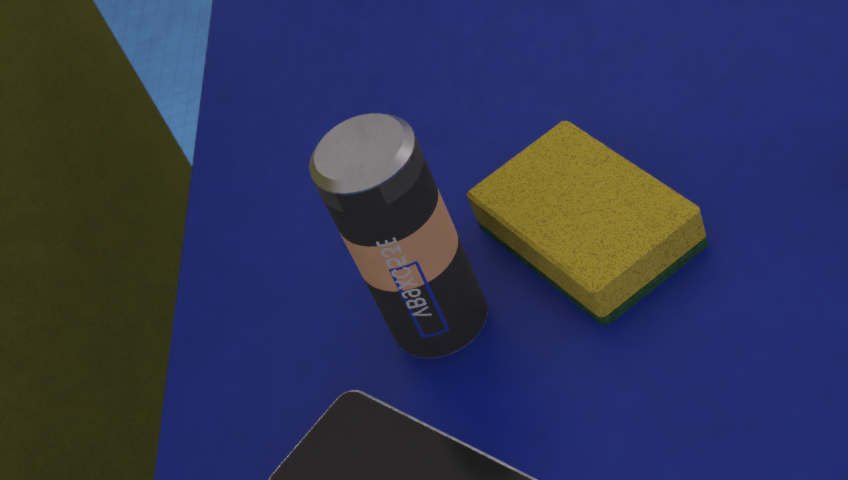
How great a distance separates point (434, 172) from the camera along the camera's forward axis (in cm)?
83.7

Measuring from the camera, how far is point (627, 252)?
0.70 metres

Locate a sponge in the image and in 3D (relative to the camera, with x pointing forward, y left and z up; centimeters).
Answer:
(588, 221), at (72.9, -8.6, 1.0)

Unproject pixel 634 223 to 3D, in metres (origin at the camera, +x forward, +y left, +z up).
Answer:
(0.717, -0.108, 0.008)

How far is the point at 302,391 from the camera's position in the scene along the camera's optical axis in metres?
0.75

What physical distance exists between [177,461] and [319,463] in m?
0.09

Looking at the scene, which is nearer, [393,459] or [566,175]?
[393,459]

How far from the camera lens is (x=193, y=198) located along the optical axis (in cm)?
89.1

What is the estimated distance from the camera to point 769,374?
0.67 metres

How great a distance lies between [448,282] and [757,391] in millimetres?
159

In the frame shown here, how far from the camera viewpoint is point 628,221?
2.361 ft

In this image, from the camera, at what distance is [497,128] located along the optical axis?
33.31 inches

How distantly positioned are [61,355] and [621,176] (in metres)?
0.62

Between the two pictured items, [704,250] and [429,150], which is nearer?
[704,250]

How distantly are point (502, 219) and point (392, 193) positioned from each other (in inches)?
4.52

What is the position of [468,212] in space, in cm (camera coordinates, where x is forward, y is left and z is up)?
(80.4, -2.6, 1.6)

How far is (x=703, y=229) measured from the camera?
721mm

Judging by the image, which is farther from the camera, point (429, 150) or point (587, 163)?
point (429, 150)
